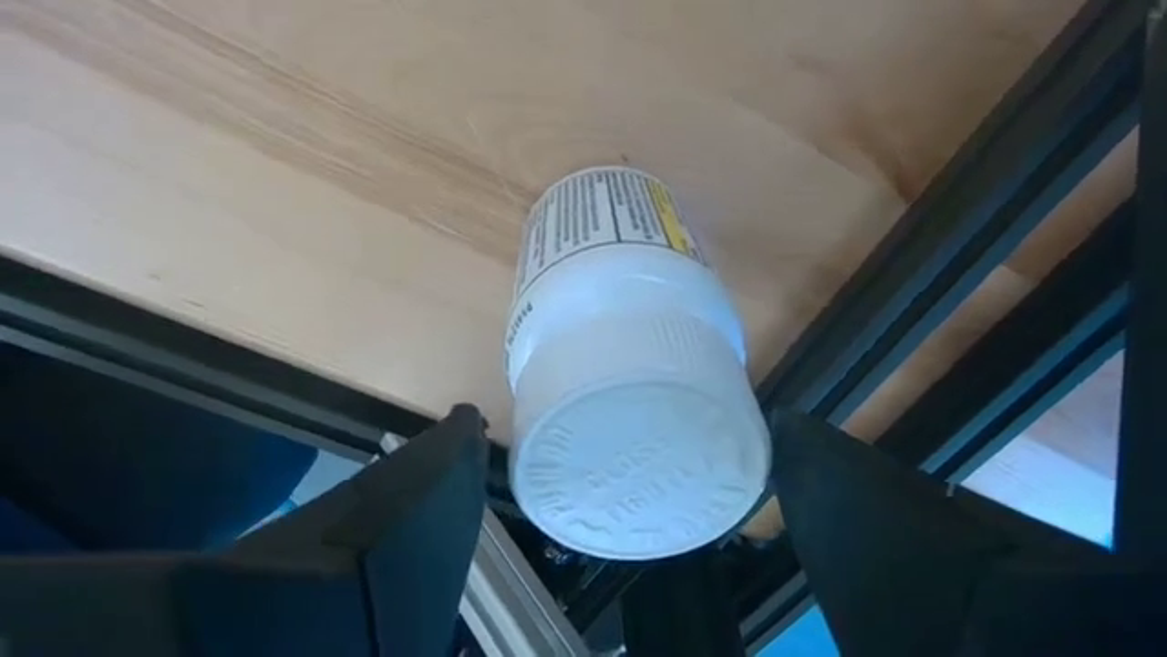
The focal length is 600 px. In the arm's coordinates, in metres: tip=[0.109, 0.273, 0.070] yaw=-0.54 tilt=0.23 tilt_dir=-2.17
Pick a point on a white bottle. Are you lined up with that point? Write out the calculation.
White bottle: pixel (628, 382)
Going straight down, the gripper lands at: (639, 430)
Offset right in the image ~ -0.004 m
Offset up in the image ~ 0.023 m
Image right, in the arm's axes = (cos(yaw), sin(yaw)) = (cos(-0.54), sin(-0.54)) = (0.858, -0.514)
Image up, in the arm's axes = (-sin(yaw), cos(yaw)) = (0.514, 0.858)
Move = offset right * image right + offset up * image up = -0.004 * (0.858, -0.514) + 0.023 * (0.514, 0.858) = (0.008, 0.022) m
Goal = tip + move = (0.109, 0.273) + (0.008, 0.022) = (0.117, 0.295) m
Length of the move = sqrt(0.008**2 + 0.022**2) = 0.023 m
Lined up (within 0.02 m)? 0.023 >= 0.02, so no
